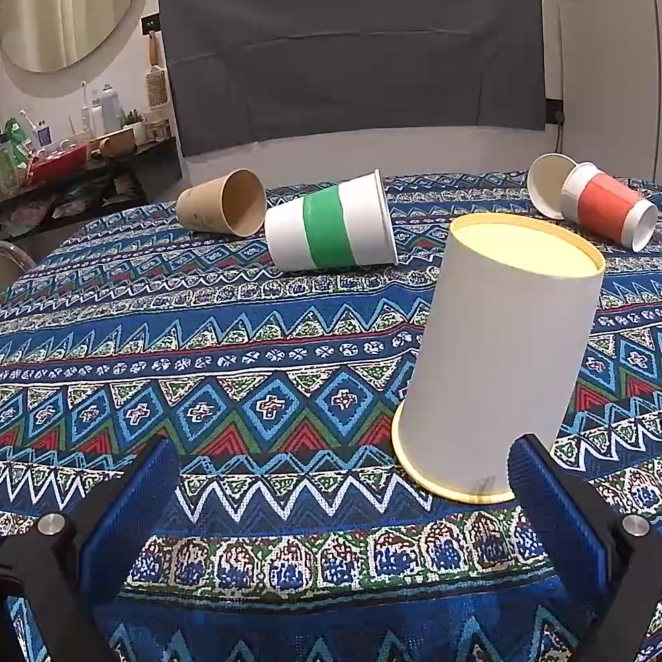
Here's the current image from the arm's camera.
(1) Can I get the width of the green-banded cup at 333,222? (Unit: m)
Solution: Looks like 0.060 metres.
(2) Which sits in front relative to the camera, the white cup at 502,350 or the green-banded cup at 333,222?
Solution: The white cup, it seems.
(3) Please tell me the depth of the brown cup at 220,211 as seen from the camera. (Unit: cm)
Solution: Somewhere near 37.4 centimetres.
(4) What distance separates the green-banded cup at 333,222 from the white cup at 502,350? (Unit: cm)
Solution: 19.3 centimetres
